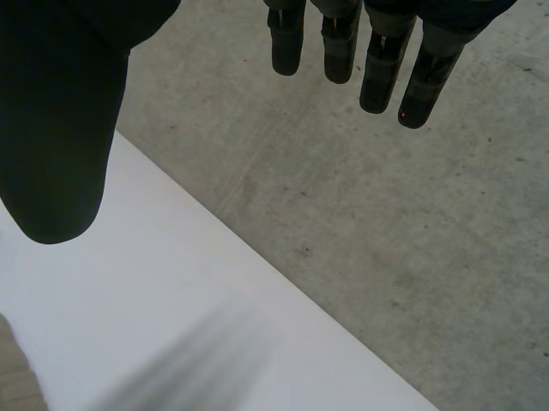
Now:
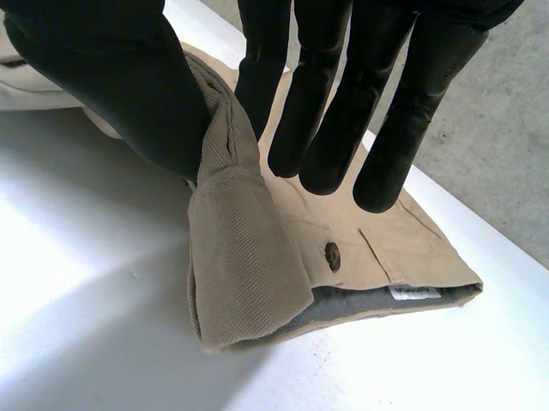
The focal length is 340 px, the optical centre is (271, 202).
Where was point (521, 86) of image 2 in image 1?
[362, 212]
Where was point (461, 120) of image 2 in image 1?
[319, 237]
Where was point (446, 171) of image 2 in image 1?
[311, 282]
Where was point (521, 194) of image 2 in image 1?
[371, 305]
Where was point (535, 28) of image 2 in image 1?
[366, 168]
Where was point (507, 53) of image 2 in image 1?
[348, 185]
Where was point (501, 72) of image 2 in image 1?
[346, 200]
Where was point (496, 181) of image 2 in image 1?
[351, 292]
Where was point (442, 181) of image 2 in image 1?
[308, 290]
